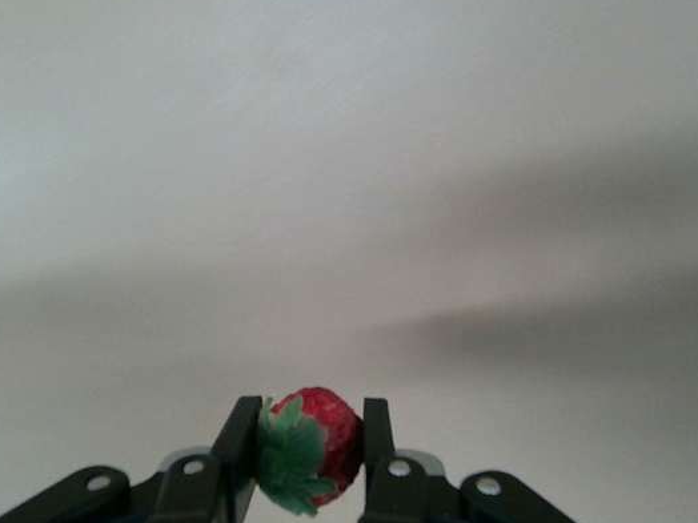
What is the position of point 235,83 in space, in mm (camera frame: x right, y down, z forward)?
(-55, -86, 244)

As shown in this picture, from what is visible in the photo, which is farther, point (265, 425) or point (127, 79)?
point (127, 79)

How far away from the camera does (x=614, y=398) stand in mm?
243

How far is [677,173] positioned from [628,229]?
2.9 centimetres

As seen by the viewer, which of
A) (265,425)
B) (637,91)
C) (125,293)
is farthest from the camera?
(125,293)

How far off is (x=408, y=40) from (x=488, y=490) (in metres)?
0.18

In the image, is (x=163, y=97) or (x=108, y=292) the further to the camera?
(x=108, y=292)

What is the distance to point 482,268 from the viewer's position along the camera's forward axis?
241mm

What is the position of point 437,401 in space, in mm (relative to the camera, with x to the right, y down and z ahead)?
(45, 71, 265)

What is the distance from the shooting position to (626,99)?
207mm

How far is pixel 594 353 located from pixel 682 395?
0.04 m

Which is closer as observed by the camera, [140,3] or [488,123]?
[488,123]

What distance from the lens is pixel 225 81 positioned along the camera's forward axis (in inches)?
9.62

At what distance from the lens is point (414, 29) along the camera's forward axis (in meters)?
0.22

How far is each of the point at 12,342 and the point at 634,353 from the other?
1.156 feet

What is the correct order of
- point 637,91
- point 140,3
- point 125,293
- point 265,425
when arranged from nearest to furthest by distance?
point 265,425, point 637,91, point 140,3, point 125,293

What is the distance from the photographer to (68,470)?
13.46 inches

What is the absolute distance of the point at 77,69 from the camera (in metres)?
0.26

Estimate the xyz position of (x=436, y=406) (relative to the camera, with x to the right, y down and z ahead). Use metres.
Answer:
(0.044, 0.074, 0.266)

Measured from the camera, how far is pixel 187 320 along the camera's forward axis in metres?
0.29

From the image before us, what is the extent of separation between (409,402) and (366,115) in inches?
5.75

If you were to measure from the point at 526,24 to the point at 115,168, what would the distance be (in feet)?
0.70

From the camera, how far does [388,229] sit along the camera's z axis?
246 millimetres
